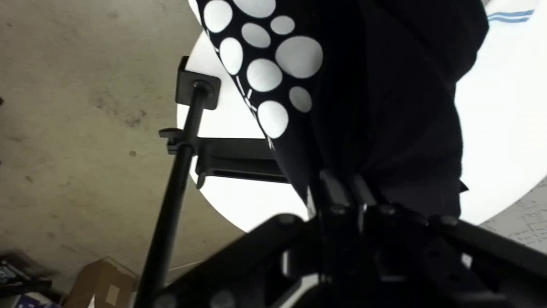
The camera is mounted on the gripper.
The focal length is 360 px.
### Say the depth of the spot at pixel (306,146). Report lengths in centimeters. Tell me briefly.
Looking through the camera, the spot at pixel (306,146) is about 18.1 cm away.

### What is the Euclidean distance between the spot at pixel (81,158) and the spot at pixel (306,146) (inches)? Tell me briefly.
From the spot at pixel (81,158) to the spot at pixel (306,146) it is 75.0 in.

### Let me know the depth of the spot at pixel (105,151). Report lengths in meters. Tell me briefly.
The depth of the spot at pixel (105,151) is 1.783 m.

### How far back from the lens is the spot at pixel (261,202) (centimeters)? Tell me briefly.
The camera is separated from the spot at pixel (261,202) by 100.0 cm.

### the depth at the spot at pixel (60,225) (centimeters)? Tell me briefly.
From the viewpoint of this photo, the spot at pixel (60,225) is 214.5 cm away.

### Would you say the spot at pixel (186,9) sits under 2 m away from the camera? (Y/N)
Y.

